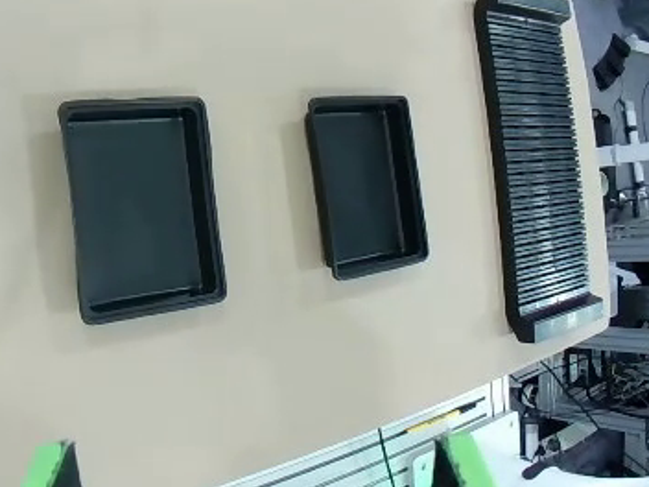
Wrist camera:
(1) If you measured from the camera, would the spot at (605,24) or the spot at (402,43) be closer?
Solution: the spot at (402,43)
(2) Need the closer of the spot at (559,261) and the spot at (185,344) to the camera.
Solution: The spot at (185,344) is the nearer one.
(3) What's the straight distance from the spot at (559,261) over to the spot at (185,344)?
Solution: Roughly 0.564 metres in a straight line.
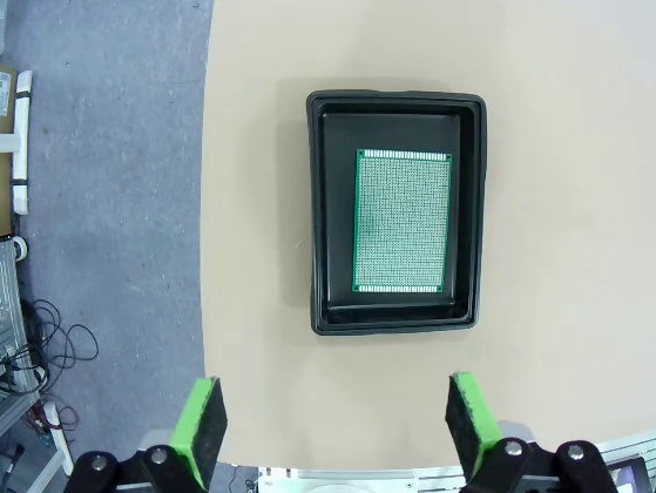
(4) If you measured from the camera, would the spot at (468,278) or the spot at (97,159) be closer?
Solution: the spot at (468,278)
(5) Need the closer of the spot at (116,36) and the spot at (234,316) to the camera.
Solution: The spot at (234,316) is the nearer one.
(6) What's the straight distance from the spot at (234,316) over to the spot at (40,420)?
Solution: Roughly 1.635 metres in a straight line.
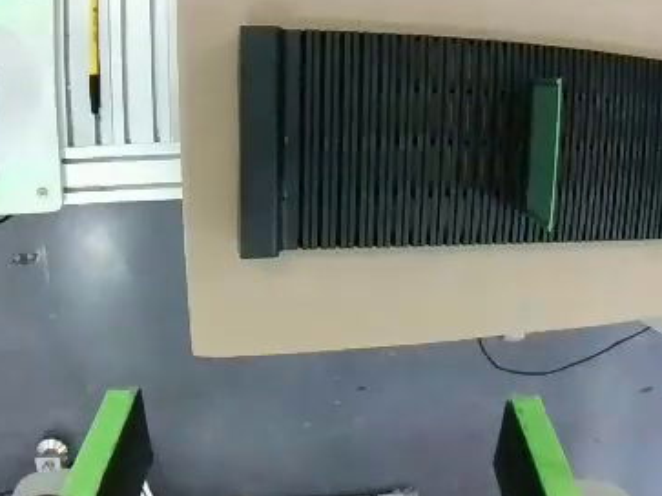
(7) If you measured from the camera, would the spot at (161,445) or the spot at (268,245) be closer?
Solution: the spot at (268,245)
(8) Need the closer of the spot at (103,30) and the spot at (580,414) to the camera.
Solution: The spot at (103,30) is the nearer one.
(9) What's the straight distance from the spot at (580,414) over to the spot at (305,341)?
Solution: Roughly 1.477 metres in a straight line.
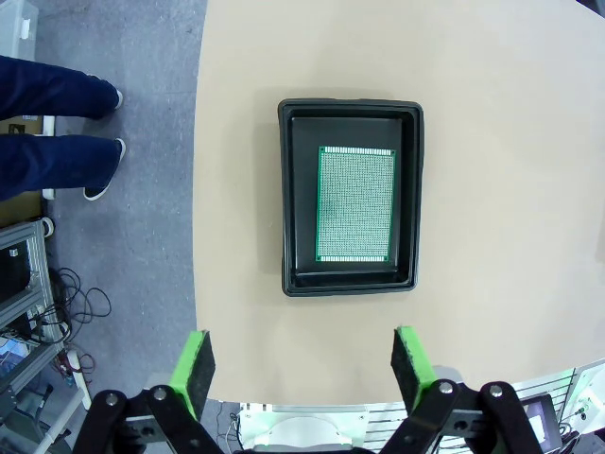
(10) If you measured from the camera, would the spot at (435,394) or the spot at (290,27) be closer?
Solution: the spot at (435,394)
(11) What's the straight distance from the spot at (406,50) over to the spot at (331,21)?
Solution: Roughly 0.086 metres in a straight line.
